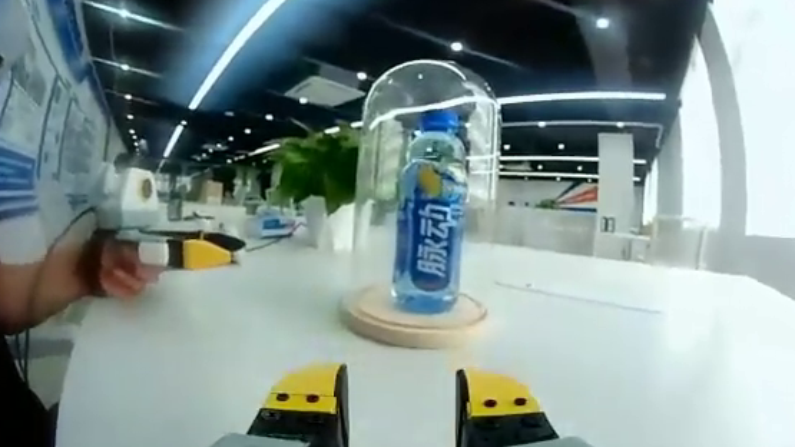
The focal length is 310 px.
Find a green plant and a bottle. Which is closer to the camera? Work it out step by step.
Green plant: pixel (315, 162), depth ~ 65.2 cm
Bottle: pixel (434, 176), depth ~ 28.3 cm
Depths: 28.3 < 65.2
Closer to the camera: bottle
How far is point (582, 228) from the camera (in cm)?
101.9
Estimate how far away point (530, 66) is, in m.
3.086
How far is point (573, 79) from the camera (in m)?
3.114
